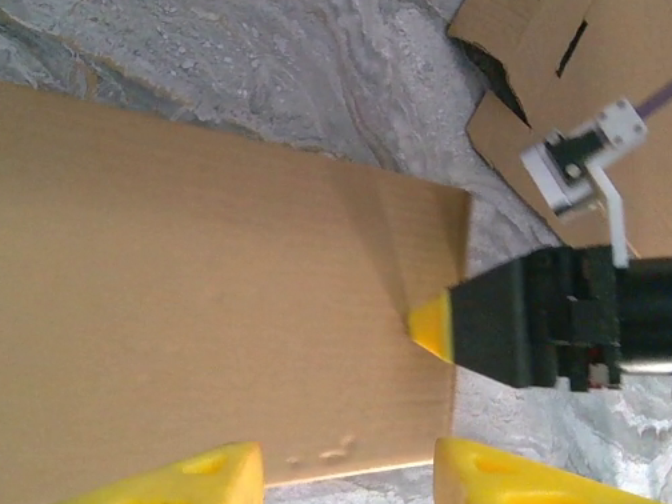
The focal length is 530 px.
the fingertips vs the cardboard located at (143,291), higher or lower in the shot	lower
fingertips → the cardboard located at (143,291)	169 millimetres
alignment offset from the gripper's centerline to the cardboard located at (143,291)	91 millimetres to the left, then 38 millimetres down
